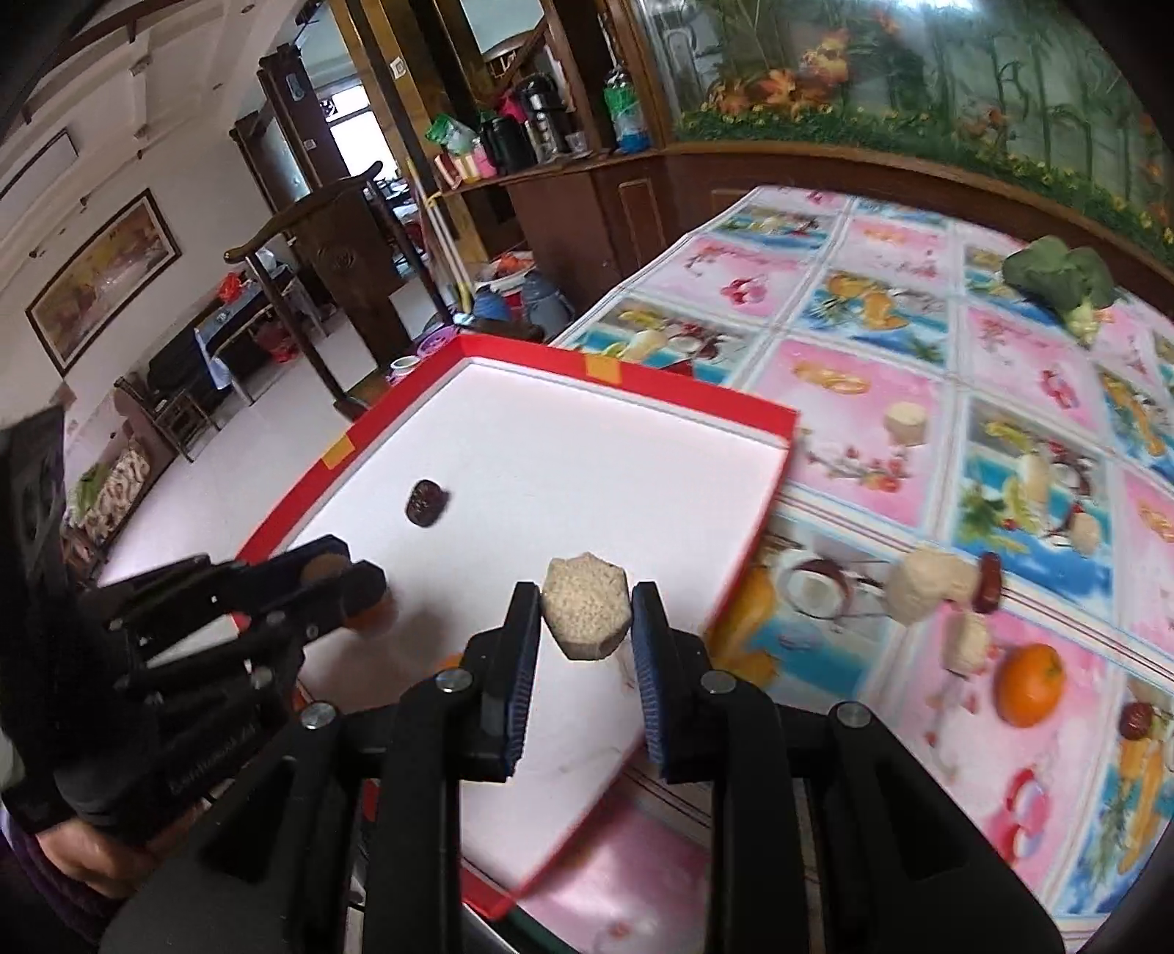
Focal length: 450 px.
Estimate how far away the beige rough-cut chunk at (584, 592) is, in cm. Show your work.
Real size ≈ 2.8 cm
Edges: (580, 554), (593, 661)
Apparent size = sqrt((593 - 580)^2 + (661 - 554)^2) = 108 px
Depth = focal length * real size / apparent size = 450 * 2.8 / 108 = 11.7 cm
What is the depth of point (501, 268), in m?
1.751
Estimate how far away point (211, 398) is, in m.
2.760
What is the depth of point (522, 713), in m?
0.076
